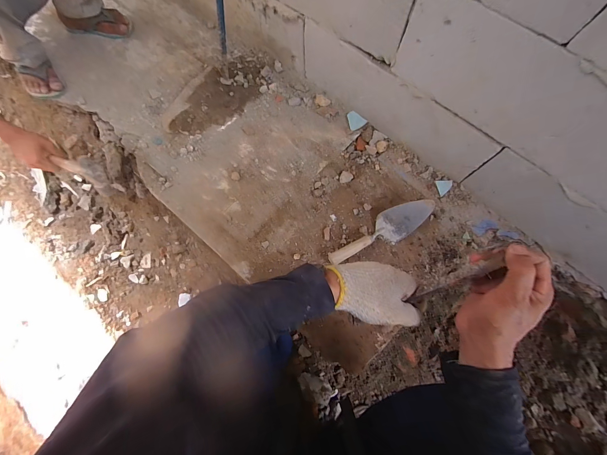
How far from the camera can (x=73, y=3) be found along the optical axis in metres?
0.897

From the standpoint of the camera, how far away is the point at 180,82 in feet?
2.982

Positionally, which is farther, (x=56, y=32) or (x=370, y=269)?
(x=56, y=32)

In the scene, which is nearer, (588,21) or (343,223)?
(588,21)

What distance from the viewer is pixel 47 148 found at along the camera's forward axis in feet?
2.351

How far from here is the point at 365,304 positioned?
0.324 metres

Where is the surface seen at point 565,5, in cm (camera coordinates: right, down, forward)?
(37.8, -31.9, 38.0)

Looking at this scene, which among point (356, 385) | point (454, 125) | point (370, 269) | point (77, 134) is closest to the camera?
point (370, 269)

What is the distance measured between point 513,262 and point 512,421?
0.641 feet

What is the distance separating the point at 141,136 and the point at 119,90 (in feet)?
0.692

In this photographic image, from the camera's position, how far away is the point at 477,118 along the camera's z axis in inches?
23.19

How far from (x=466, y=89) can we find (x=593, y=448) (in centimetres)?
94.0

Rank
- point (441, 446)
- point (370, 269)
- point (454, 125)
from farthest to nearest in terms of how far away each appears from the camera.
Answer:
point (454, 125) → point (441, 446) → point (370, 269)

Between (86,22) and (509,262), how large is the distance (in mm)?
1447

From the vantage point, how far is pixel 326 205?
773 millimetres

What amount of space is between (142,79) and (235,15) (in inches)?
15.14

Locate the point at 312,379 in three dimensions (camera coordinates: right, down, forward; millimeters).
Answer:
(23, 403, 699)

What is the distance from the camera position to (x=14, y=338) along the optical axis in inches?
32.80

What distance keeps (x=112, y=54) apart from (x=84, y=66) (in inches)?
4.13

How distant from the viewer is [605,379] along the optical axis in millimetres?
735

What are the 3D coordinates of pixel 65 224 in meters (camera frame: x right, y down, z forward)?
(-0.866, -0.011, 0.960)

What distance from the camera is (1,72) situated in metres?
1.056

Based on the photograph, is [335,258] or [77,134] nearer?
[335,258]
